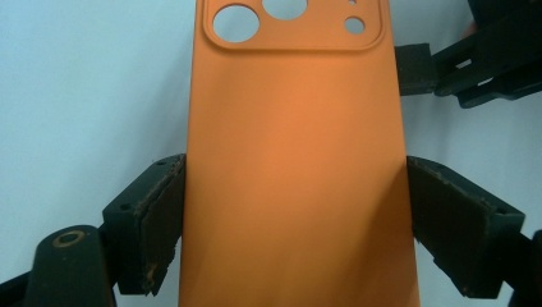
camera to the orange phone case at (297, 173) distance pls
[centimetres]
Around 8 cm
Out of point (56, 65) and point (211, 221), which one is the farther away?
Point (56, 65)
Work out how much farther point (138, 151) lies from the camera than point (286, 142) does. [centimetres]
Around 9 cm
How much distance separates the camera from point (221, 287)? [centimetres]
Around 8 cm
Camera-to-point (157, 224) range? [centimetres]
Around 7 cm
Please report the distance between the lens and point (404, 97). [centimetres]
Around 19 cm
What's the spatial distance between point (138, 151) and the orange phone case at (297, 173)? [centimetres]
Around 13 cm
